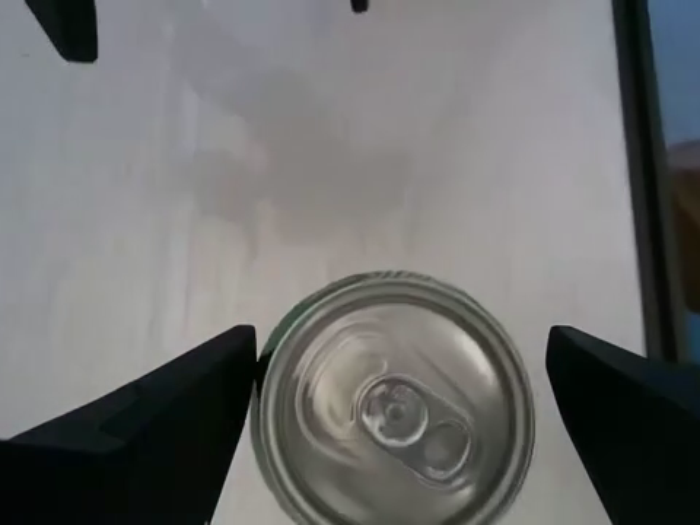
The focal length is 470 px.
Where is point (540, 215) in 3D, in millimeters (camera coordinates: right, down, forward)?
(90, -22, 224)

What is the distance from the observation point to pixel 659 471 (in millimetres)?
70

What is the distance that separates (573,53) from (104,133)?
0.244 meters

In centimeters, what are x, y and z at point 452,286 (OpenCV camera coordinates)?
(4.6, 1.1, 21.5)

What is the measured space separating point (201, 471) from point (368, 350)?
3.6cm

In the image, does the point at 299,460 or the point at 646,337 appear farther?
the point at 646,337

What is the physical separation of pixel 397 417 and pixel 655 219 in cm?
19.9

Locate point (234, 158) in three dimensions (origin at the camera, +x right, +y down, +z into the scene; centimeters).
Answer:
(-5.7, -5.1, 23.3)

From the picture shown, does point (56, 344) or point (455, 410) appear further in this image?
point (56, 344)

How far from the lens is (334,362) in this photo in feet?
0.290

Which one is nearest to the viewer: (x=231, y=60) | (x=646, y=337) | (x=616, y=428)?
(x=616, y=428)

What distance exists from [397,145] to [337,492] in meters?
0.182

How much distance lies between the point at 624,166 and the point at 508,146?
57mm

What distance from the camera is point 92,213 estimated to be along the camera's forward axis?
0.227 m

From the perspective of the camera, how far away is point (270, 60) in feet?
0.805

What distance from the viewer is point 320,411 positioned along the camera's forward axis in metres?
0.086

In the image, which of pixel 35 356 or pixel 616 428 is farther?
pixel 35 356

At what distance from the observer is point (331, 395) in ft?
0.285

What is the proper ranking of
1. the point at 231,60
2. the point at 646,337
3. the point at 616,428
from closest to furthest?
the point at 616,428 → the point at 646,337 → the point at 231,60

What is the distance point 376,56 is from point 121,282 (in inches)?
6.68

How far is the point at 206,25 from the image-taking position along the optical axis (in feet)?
0.822

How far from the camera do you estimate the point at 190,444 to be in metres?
0.077

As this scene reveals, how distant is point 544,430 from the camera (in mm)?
202
